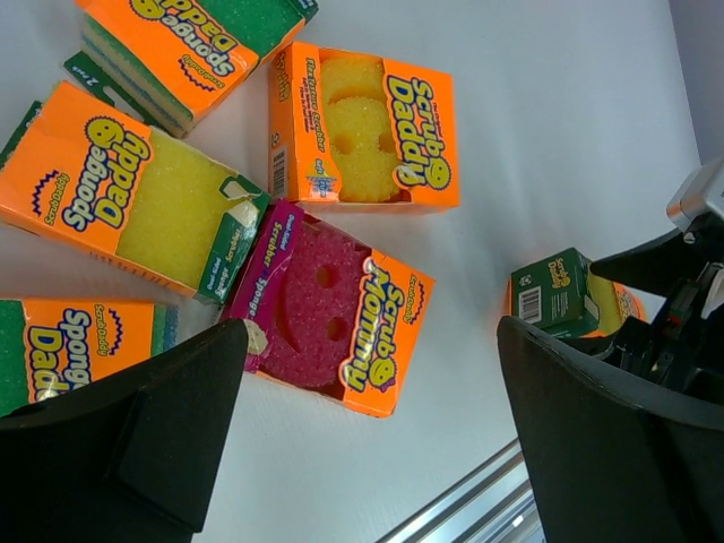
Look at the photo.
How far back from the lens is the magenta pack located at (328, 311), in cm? 28.4
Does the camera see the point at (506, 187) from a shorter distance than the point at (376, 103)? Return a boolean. False
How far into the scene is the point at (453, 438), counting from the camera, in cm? 38.1
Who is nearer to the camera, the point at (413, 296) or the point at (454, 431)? point at (413, 296)
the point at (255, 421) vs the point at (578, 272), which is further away point at (578, 272)
